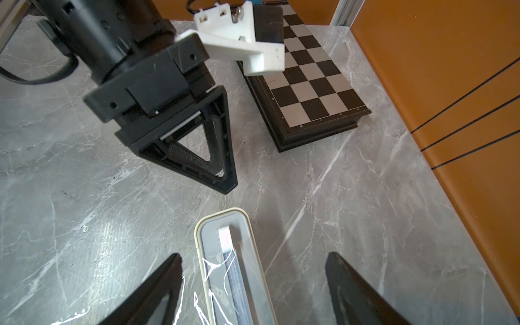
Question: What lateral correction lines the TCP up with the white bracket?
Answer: 0.7 in left, approximately.

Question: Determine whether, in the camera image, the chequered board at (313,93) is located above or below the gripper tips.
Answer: The chequered board at (313,93) appears above the gripper tips in the camera image.

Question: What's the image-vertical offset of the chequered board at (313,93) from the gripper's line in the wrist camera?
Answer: Should be 1.7 in up.

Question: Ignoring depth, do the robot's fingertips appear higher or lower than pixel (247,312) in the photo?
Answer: In the photo, the robot's fingertips appear higher than pixel (247,312).

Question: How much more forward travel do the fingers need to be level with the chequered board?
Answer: Roughly 10.1 in ahead of the tips.

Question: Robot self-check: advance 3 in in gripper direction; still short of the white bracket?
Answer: yes

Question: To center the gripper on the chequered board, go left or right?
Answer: From what I can see, right.

